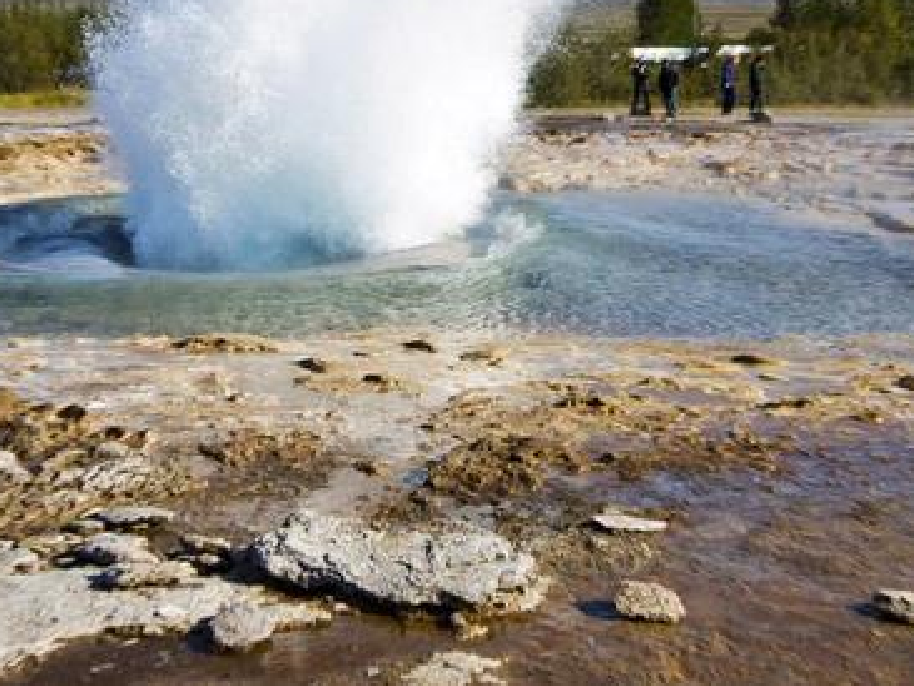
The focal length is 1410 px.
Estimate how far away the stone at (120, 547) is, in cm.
511.7
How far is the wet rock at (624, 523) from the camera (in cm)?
546.5
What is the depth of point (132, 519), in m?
5.477
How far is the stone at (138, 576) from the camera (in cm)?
488.3
